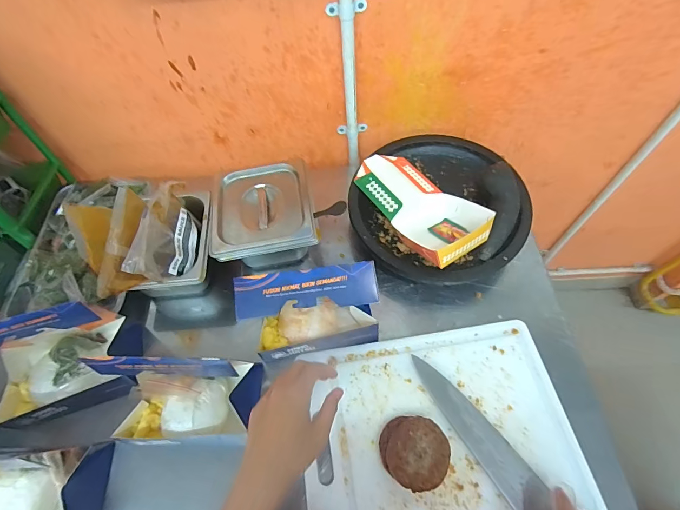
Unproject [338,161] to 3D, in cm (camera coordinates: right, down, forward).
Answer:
(-0.5, -20.9, 80.3)

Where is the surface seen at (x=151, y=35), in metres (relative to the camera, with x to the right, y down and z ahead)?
(-0.296, -0.345, 0.551)

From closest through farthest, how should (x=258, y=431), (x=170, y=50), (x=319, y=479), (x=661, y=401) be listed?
(x=258, y=431) → (x=319, y=479) → (x=170, y=50) → (x=661, y=401)

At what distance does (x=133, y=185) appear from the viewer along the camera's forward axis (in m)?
0.673

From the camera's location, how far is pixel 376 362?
20.94 inches

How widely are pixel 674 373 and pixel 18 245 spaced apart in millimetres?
1949

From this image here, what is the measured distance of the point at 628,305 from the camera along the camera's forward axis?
4.674 ft

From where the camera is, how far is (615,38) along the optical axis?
60.5 centimetres

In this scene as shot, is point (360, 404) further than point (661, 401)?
No

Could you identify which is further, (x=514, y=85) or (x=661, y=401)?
(x=661, y=401)

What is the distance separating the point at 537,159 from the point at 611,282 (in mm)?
814

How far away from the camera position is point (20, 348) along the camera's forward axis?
1.711 feet

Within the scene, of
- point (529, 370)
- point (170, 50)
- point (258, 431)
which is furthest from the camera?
point (170, 50)

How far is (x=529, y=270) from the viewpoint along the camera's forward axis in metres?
0.593

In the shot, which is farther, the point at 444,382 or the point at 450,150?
the point at 450,150

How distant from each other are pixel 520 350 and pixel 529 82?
1.560 feet

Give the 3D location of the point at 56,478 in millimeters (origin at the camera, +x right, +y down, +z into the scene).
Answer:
(-355, 279, 448)

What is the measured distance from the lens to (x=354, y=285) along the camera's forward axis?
0.448m

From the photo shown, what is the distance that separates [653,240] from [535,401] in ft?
3.504

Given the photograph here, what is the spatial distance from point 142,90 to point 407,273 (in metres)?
0.568

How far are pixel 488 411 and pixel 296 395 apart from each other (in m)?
0.286

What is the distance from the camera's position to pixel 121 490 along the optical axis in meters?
0.475

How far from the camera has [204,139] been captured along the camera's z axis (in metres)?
0.747
